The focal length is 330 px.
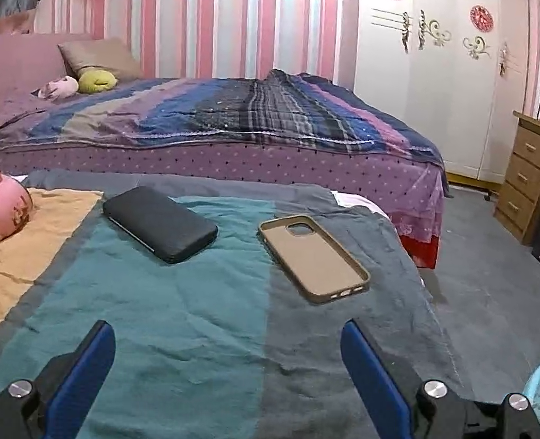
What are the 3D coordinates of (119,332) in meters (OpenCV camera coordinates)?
(-0.124, 0.095, 0.242)

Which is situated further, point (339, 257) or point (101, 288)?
point (339, 257)

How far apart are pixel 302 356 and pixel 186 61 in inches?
112.51

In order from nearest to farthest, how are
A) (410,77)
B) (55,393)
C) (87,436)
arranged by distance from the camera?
(55,393) < (87,436) < (410,77)

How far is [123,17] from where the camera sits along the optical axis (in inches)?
92.20

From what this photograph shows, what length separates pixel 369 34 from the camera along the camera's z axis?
1.921 metres

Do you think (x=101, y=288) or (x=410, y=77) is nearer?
(x=101, y=288)

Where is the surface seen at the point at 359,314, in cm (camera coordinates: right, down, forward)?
(8.4, 8.5, 28.4)

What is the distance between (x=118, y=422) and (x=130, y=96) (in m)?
1.536

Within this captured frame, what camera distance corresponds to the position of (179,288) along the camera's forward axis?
0.996 ft

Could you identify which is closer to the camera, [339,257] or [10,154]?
[339,257]

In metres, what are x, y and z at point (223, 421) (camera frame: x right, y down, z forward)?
(-0.027, 0.134, 0.187)

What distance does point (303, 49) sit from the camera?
2.518 m

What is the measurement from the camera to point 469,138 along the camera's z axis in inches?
86.12

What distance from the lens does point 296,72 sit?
2.613 m

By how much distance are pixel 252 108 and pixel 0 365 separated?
3.296ft

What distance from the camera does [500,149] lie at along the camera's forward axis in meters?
2.195

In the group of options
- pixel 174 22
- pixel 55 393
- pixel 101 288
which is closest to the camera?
pixel 55 393

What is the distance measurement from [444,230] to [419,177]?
0.886 meters

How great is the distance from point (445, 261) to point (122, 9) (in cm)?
310.1

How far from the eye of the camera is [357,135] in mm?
952

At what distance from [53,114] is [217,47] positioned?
6.133ft

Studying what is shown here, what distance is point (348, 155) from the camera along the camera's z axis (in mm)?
915
